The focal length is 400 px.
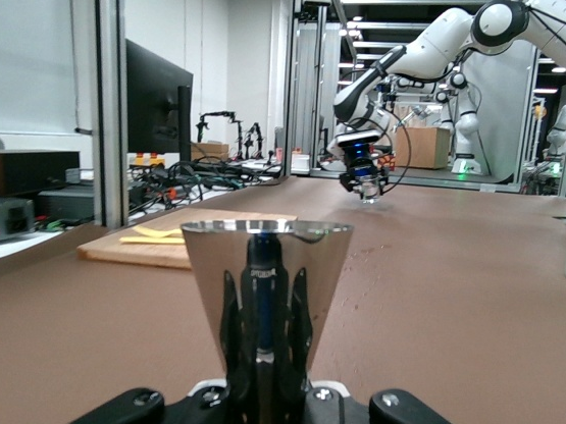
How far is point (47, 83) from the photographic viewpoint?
277.0 cm

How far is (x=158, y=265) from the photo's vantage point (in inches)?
19.76

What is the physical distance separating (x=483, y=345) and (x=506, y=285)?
18.5 cm

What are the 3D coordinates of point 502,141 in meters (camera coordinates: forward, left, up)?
(2.482, -1.414, 0.457)

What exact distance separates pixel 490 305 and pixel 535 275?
165 mm

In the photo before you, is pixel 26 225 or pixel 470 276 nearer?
pixel 470 276

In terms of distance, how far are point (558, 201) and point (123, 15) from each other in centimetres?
149.8

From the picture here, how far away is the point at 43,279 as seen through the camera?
0.443 metres

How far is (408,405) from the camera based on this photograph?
0.108m

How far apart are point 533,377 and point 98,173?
0.628 meters

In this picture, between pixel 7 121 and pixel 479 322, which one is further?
pixel 7 121

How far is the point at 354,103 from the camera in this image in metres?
1.016

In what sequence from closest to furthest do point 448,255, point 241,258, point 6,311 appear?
point 241,258 → point 6,311 → point 448,255

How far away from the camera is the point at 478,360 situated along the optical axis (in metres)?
0.310

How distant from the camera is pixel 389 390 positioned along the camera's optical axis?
0.392ft

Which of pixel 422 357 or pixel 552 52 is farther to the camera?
pixel 552 52

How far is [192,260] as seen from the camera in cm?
11.0

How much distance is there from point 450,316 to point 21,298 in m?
0.427

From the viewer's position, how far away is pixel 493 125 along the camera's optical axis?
8.783 ft

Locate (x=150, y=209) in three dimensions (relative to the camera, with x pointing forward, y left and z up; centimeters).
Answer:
(90.0, 29.7, 0.6)

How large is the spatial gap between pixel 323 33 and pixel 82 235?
6.309 feet

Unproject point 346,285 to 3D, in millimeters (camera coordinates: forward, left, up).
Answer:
(466, -75, -88)

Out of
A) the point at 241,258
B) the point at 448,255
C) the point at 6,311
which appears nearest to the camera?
the point at 241,258
